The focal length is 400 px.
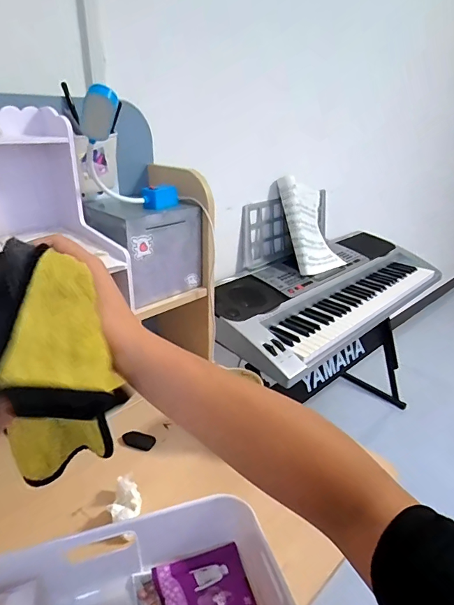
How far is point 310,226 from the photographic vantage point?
1.397m

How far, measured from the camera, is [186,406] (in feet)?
1.043

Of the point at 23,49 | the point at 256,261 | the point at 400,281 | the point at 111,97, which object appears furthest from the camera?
the point at 400,281

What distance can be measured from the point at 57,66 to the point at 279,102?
750mm

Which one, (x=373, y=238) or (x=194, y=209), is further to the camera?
(x=373, y=238)

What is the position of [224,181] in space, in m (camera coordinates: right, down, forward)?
(-0.009, -0.434, 1.446)

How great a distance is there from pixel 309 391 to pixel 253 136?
0.875 metres

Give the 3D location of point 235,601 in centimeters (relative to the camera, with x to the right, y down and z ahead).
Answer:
(0.8, 28.9, 39.0)

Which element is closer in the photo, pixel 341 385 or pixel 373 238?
pixel 373 238

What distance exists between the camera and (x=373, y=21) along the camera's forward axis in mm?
1113

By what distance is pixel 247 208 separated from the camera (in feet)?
4.024

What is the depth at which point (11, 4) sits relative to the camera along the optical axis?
0.761 meters

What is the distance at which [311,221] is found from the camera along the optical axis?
1.423 metres

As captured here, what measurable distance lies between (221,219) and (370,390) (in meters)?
1.086

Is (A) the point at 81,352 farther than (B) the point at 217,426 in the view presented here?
No

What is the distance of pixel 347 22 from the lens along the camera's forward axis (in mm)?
1297

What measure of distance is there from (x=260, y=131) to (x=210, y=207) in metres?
0.742

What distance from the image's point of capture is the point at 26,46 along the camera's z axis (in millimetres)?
789

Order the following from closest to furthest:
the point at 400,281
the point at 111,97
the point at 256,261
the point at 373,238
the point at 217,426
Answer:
the point at 217,426 < the point at 111,97 < the point at 256,261 < the point at 400,281 < the point at 373,238

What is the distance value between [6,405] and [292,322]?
91.1cm

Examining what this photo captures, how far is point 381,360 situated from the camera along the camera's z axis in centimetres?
175.0

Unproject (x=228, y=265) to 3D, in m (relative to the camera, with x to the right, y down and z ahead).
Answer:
(0.005, -0.115, 1.272)

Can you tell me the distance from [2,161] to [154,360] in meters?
0.468
